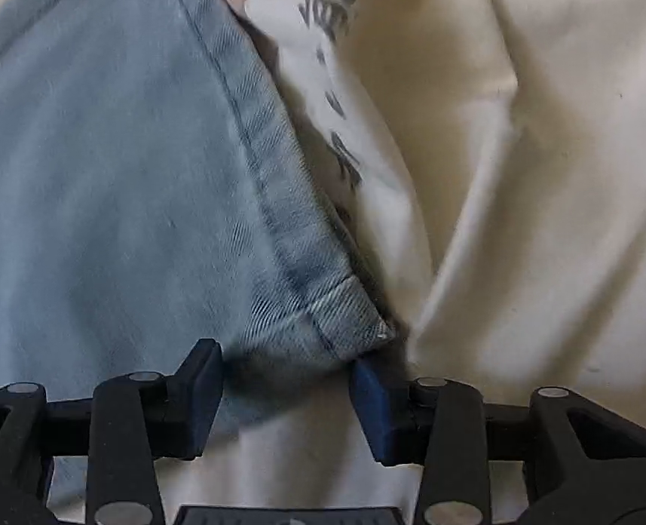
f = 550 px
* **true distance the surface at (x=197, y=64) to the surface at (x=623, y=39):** 13.4 centimeters.
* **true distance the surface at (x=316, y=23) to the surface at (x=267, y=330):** 8.4 centimeters.
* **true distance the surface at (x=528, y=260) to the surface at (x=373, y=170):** 4.8 centimeters.
